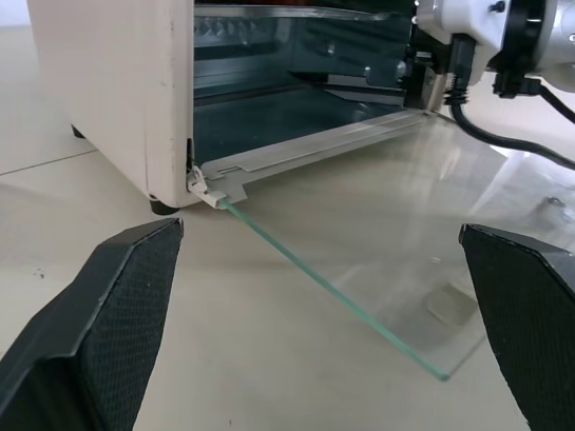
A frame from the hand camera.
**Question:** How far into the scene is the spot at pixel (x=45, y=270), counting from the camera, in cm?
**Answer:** 22.9 centimeters

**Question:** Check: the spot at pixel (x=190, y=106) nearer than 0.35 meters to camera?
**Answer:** yes

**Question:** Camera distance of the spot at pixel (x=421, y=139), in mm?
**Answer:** 399 millimeters

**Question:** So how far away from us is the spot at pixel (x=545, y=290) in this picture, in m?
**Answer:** 0.071 meters

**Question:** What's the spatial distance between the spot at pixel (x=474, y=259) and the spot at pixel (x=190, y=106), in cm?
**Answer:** 16.1 centimeters

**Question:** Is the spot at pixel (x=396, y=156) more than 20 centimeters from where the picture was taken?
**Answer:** yes

